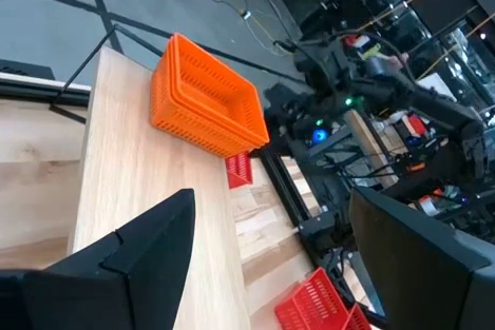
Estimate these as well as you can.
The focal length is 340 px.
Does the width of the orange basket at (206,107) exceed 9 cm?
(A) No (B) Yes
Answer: B
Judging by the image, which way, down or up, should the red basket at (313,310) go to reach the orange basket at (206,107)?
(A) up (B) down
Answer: A
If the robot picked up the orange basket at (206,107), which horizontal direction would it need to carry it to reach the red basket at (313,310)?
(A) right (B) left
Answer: A
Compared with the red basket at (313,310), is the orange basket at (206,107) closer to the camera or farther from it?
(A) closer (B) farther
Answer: A
